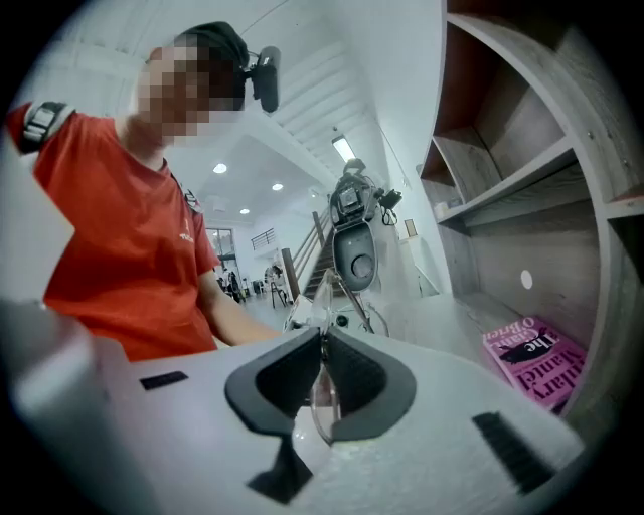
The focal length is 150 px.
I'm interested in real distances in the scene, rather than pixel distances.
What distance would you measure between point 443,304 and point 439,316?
10.1 centimetres

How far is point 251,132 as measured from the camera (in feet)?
4.835

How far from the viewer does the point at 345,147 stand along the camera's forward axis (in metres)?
1.886

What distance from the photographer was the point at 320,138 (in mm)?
2088

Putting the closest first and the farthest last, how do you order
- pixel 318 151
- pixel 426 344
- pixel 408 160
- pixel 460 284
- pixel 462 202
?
pixel 426 344 → pixel 462 202 → pixel 460 284 → pixel 408 160 → pixel 318 151

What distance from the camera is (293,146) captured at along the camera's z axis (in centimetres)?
193.9

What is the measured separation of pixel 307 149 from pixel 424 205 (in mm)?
2102

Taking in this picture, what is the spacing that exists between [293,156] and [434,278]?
2.576 meters

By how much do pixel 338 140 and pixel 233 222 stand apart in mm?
3383

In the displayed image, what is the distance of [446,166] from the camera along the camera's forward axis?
17.97 inches

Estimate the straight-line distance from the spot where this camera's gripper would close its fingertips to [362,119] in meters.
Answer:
2.729

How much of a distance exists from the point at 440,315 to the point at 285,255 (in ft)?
10.263

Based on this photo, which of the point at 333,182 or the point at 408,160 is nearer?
the point at 408,160

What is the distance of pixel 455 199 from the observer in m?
0.451

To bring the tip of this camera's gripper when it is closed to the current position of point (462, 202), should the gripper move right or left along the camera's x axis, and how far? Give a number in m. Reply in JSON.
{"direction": "right", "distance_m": 0.520}

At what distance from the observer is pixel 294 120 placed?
1.634 metres

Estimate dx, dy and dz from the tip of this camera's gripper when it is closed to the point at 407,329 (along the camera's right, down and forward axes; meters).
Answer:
(0.291, 0.209, 0.349)

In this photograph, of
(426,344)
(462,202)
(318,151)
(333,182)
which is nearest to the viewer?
(426,344)

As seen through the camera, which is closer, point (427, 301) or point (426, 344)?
point (426, 344)

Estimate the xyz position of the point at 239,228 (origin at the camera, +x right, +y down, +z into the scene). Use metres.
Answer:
(-2.260, -0.664, 3.727)

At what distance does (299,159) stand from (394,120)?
1.713 meters

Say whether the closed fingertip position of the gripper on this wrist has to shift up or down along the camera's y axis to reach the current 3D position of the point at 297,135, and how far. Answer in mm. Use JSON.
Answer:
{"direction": "up", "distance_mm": 1826}

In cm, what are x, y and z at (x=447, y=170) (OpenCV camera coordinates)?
(50.2, -34.1, 47.6)

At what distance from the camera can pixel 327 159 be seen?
265.3 cm

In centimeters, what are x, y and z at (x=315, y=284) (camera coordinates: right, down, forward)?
(-21.2, 70.9, 347.3)

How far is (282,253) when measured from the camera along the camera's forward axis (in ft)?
10.788

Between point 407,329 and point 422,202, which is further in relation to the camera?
point 422,202
